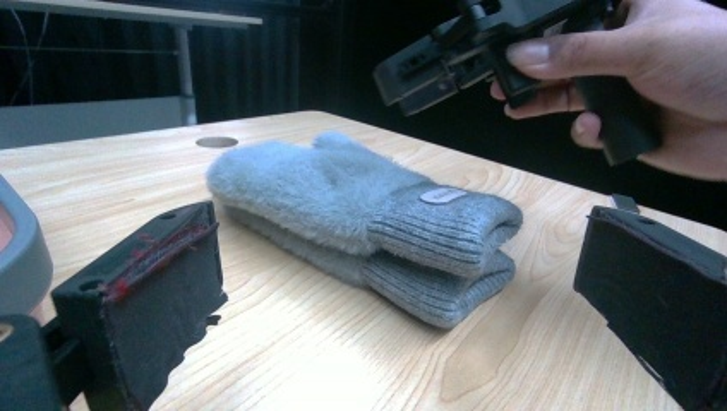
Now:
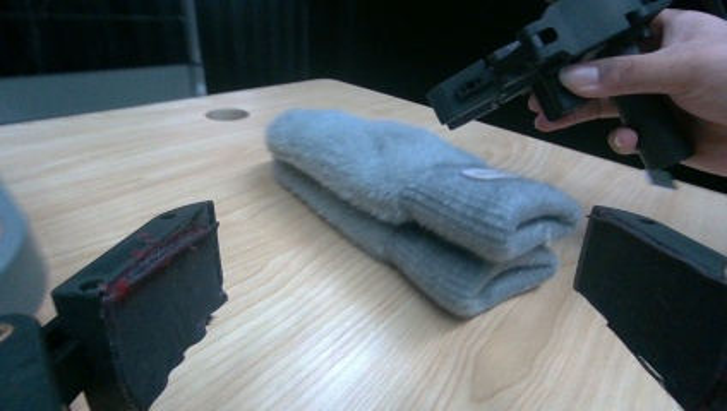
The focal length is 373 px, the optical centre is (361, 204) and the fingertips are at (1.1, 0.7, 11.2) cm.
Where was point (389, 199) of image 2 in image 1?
[357, 234]
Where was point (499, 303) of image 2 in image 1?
[472, 311]
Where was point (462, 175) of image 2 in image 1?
[422, 201]
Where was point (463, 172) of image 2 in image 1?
[422, 197]
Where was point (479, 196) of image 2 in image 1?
[445, 223]
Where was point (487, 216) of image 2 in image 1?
[459, 242]
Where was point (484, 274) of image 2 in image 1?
[461, 287]
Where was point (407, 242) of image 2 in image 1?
[383, 266]
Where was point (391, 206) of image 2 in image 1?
[360, 240]
